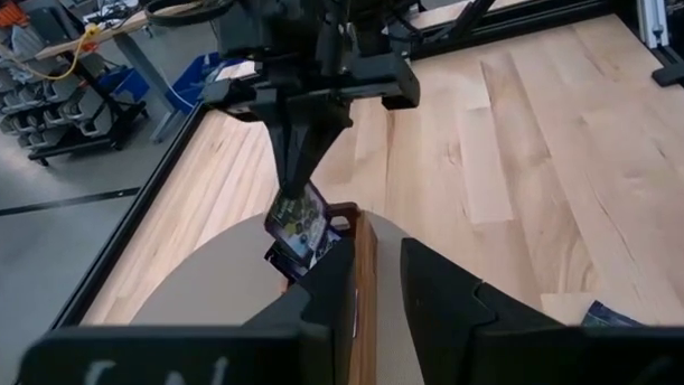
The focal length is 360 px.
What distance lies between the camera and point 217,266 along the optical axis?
1.449ft

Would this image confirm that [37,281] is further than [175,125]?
No

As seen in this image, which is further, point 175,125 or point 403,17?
point 175,125

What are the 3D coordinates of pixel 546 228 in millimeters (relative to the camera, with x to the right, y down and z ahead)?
(193, 34, 336)

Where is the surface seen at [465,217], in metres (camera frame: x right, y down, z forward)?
(0.128, 0.026, 0.374)

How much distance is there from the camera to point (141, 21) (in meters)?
1.953

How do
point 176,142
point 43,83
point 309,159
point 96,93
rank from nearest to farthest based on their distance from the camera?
point 309,159 → point 176,142 → point 43,83 → point 96,93

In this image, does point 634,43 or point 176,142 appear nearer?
point 634,43

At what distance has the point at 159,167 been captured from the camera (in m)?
0.626

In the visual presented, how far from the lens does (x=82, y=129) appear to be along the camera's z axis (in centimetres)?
269.6

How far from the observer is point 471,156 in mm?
428

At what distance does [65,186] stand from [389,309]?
10.315ft

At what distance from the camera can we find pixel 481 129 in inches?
17.82

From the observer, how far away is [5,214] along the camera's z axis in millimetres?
2686

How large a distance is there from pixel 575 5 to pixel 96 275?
0.795 meters

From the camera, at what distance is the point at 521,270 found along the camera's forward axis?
31.8 centimetres

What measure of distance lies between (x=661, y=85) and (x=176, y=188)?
26.33 inches

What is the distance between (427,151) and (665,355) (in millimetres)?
436

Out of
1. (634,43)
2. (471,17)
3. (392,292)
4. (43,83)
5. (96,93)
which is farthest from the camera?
(96,93)

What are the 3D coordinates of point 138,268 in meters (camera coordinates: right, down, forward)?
(-0.275, 0.102, 0.490)

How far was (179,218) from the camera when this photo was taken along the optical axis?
53.3cm

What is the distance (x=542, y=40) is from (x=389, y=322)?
0.480m

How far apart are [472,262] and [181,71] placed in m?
3.315
